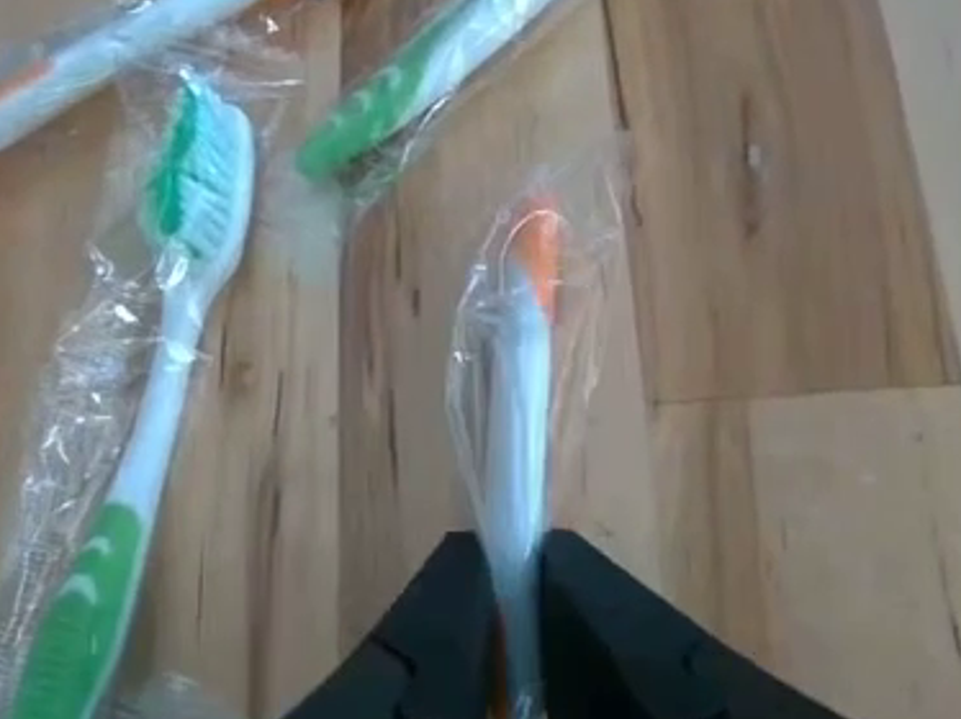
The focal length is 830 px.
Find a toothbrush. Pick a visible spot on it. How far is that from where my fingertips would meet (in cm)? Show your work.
Where the fingertips would meet: at (521, 559), depth: about 10.9 cm
Toothbrush: at (502, 6), depth: about 13.2 cm
Ahead = object depth - fingertip depth = 13.2 - 10.9 = 2.3 cm
Right of the fingertips: about -0.1 cm
Down from the fingertips: about -8.4 cm
Distance = sqrt(ahead^2 + right^2 + down^2) = sqrt(2.3^2 + (-0.1)^2 + (-8.4)^2) = 8.7 cm
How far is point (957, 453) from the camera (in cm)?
11.2
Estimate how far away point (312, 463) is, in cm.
12.1
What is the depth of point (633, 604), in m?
0.08
